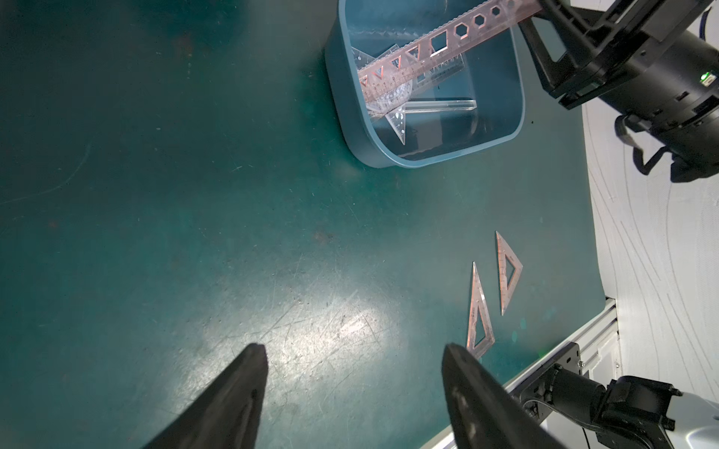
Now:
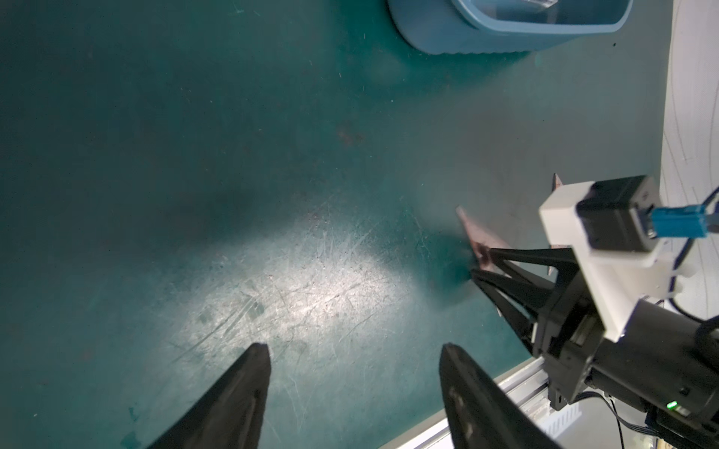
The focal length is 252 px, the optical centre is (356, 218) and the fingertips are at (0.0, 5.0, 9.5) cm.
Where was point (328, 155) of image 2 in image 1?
[307, 254]
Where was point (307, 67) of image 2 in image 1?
[288, 194]
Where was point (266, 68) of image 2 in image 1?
[258, 201]
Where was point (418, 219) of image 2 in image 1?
[383, 289]
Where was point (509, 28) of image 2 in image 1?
[430, 162]
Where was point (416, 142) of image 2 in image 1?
[376, 231]
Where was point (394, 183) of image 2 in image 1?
[361, 265]
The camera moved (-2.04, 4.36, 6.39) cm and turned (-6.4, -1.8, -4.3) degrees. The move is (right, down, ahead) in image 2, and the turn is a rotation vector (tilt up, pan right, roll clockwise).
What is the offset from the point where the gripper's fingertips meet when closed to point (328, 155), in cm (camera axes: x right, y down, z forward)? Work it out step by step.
Match in image 1: (307, 254)
Lens distortion: small, but non-square pixels can throw off triangulation
Estimated depth ~ 18.2 cm
Right of the camera ~ -2.0 cm
Down from the camera ~ -4.2 cm
Offset = (right, down, depth) - fingertips = (-2.0, -4.2, 18.2) - (0.0, 5.0, 9.5) = (-2.0, -9.2, 8.7) cm
If I closed now, would that point be between the fingertips? no
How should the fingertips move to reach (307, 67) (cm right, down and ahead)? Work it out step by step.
Match in image 1: (288, 194)
Lens distortion: small, but non-square pixels can throw off triangulation
Estimated depth ~ 17.1 cm
Right of the camera ~ -3.3 cm
Down from the camera ~ -9.6 cm
Offset = (right, down, depth) - fingertips = (-3.3, -9.6, 17.1) - (0.0, 5.0, 9.5) = (-3.3, -14.6, 7.6) cm
If I closed now, would that point be between the fingertips? no
